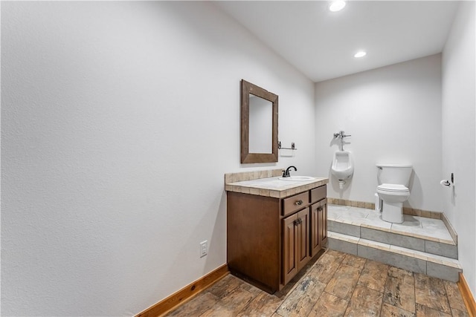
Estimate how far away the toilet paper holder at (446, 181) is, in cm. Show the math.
Edges: (439, 182), (454, 182)
True size ≈ 14.0 cm
Size in the image = 454 − 439 = 15 px
Focal length ≈ 200 px
Distance = focal length × true size ÷ size in the image = 200 × 14.0 ÷ 15 = 186.7 cm
